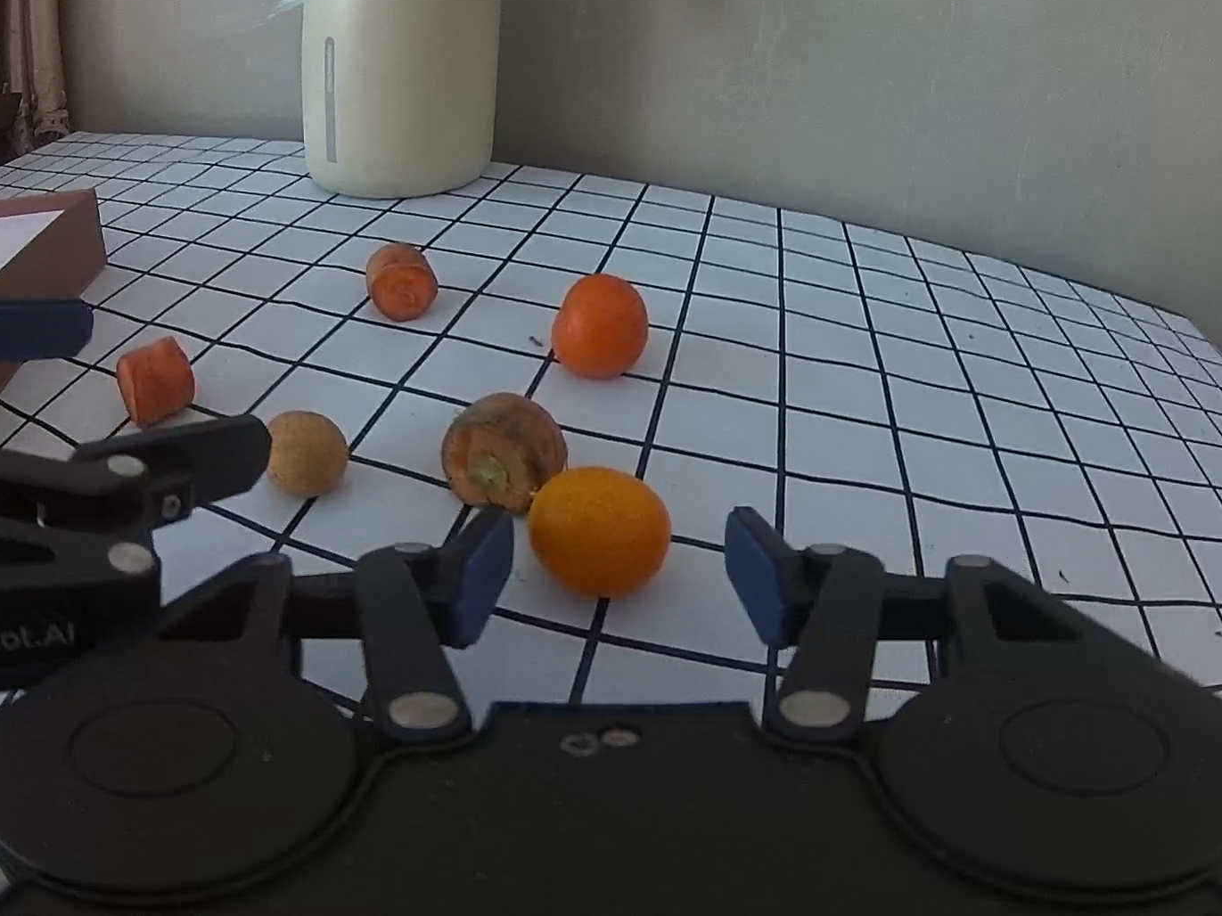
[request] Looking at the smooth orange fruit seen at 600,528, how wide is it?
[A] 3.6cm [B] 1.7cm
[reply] A
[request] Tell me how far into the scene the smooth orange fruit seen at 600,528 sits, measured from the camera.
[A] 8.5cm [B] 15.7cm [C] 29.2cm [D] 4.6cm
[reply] B
